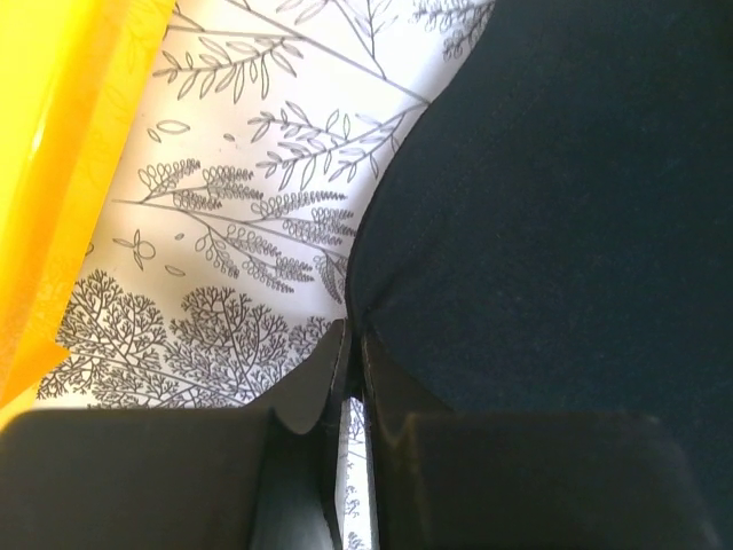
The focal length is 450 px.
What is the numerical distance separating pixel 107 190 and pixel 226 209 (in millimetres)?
34

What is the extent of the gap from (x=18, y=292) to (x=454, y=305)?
121mm

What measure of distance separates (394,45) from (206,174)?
6.5 cm

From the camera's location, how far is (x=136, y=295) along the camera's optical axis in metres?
0.15

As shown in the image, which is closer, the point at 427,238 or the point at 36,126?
the point at 36,126

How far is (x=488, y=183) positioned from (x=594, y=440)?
0.11 m

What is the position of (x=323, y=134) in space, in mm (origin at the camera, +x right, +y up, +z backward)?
(-10, 42, -130)

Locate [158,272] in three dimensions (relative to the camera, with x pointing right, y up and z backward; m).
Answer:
(-0.064, 0.002, -0.144)

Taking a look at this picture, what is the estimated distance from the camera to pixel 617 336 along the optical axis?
15.9cm

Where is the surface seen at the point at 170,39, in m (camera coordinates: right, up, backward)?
(-0.051, 0.065, -0.121)

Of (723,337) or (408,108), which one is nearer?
(408,108)

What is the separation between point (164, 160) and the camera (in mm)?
132

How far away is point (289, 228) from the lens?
0.458 ft

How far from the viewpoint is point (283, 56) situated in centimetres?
12.2

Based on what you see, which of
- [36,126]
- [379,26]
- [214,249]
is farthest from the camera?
[214,249]

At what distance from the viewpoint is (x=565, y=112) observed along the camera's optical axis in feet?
0.42

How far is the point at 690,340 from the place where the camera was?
0.16 m

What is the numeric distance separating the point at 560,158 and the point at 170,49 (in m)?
0.12

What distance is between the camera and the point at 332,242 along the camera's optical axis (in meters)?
0.14

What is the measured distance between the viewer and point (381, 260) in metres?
0.15

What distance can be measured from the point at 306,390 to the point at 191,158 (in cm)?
8.1

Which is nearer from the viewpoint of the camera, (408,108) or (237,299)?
(408,108)

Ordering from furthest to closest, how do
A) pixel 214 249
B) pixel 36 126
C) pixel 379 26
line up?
1. pixel 214 249
2. pixel 379 26
3. pixel 36 126
